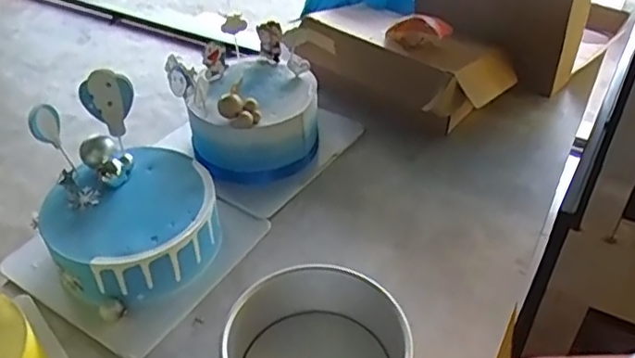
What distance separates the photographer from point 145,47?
8.261ft

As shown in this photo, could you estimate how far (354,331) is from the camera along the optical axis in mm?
679

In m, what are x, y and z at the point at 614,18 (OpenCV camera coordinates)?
(0.568, -0.308, 1.177)

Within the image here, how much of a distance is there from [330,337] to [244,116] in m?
0.34

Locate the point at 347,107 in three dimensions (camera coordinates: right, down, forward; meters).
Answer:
(0.050, -0.119, 1.018)

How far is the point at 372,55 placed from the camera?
1.01 meters

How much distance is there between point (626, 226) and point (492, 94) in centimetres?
30.8

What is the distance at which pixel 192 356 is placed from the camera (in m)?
0.72

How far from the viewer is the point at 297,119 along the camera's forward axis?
0.89 metres

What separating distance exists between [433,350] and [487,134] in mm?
419

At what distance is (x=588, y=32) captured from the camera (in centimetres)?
122.6

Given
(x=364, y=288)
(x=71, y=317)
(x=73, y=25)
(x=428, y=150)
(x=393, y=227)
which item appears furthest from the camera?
(x=73, y=25)

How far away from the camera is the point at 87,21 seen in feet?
8.56

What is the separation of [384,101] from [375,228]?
0.24 metres

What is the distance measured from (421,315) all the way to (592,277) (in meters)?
0.42

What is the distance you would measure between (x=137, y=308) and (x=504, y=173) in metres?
0.58

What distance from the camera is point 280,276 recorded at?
671 millimetres

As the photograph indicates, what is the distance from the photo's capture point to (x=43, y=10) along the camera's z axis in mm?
2635

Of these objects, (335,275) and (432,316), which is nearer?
(335,275)

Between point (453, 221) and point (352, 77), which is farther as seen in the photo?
point (352, 77)

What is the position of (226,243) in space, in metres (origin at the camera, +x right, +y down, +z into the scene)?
(-0.125, 0.088, 0.841)

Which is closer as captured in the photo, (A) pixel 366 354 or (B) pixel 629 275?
(A) pixel 366 354

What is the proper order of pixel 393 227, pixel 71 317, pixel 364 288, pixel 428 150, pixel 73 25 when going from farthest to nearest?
pixel 73 25, pixel 428 150, pixel 393 227, pixel 71 317, pixel 364 288
